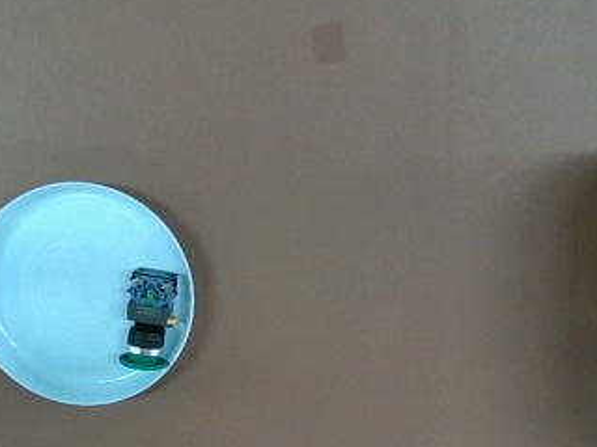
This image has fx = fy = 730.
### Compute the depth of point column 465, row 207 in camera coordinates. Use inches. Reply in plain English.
22.8in or so.

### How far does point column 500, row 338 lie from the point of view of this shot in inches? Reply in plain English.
Depth: 23.2in.

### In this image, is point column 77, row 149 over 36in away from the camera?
no

